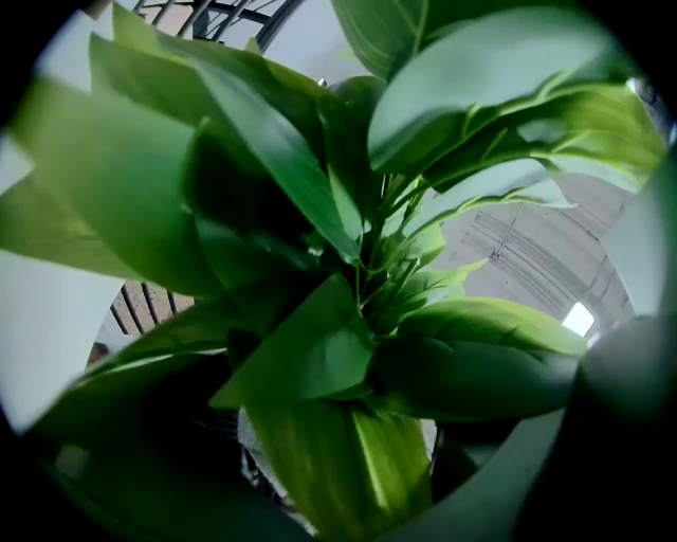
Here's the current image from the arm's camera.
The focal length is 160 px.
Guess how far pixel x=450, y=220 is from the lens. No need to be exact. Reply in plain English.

Its depth is about 4 feet.

